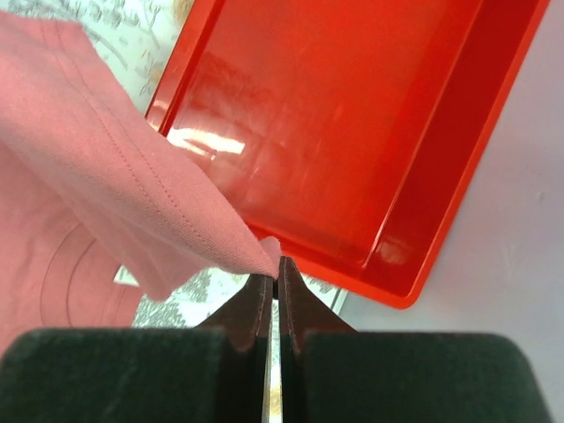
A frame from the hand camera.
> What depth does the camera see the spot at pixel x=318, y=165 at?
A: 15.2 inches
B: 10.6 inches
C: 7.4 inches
A
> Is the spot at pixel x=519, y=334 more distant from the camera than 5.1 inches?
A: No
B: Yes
B
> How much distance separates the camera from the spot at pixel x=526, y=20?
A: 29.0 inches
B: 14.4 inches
B
